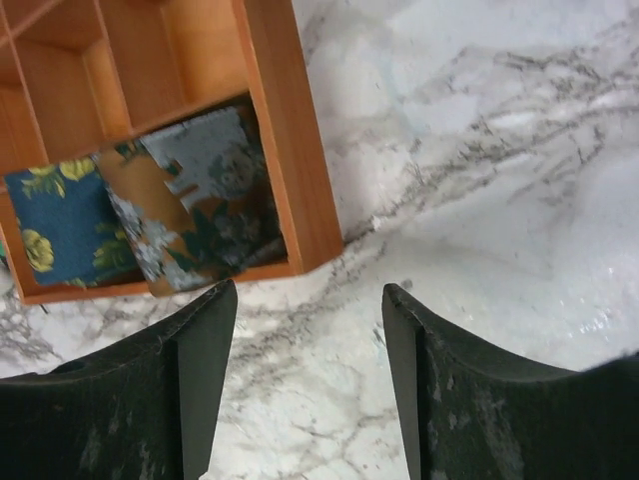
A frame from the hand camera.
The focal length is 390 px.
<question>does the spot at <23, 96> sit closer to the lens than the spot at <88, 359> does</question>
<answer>no</answer>
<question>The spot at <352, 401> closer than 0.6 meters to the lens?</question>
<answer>yes</answer>
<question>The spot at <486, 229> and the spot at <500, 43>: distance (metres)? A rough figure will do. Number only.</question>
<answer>0.08</answer>
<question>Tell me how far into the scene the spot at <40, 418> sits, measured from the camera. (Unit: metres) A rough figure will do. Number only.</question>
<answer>0.05</answer>
